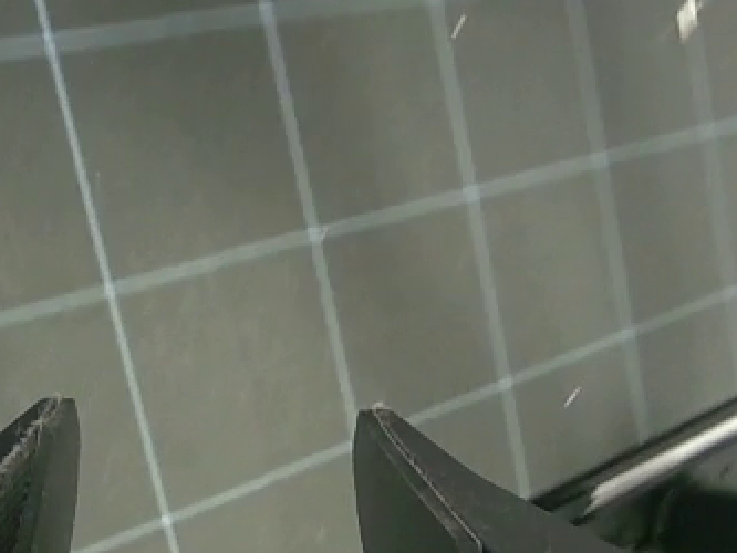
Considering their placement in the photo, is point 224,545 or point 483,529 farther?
point 224,545

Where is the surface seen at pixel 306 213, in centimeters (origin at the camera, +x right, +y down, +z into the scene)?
(-3.1, -3.1, 43.0)

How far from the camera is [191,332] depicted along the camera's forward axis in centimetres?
39.2

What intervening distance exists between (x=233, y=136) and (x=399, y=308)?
0.417ft

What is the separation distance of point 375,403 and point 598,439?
17.0cm

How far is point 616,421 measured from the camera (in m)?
0.559

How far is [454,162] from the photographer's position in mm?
485

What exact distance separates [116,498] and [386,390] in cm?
15.3

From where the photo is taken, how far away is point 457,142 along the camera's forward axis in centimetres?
48.6

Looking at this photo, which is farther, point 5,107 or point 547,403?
point 547,403

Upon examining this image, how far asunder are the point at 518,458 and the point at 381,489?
40.3 cm

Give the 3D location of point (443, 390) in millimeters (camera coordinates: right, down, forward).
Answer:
(39, 62, 479)

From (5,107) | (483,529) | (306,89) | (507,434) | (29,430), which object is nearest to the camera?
(483,529)

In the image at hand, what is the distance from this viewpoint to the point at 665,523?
0.563 metres

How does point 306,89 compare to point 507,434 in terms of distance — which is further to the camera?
point 507,434

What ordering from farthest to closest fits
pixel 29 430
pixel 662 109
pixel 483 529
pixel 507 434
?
pixel 662 109, pixel 507 434, pixel 29 430, pixel 483 529

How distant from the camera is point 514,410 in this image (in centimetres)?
50.9

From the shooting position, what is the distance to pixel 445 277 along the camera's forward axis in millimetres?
481

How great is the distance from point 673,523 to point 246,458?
0.294 meters

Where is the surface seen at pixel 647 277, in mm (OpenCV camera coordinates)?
(172, 1, 575)

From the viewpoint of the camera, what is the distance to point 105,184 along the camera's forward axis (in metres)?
0.369

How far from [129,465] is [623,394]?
1.058ft

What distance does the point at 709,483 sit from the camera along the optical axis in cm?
58.2
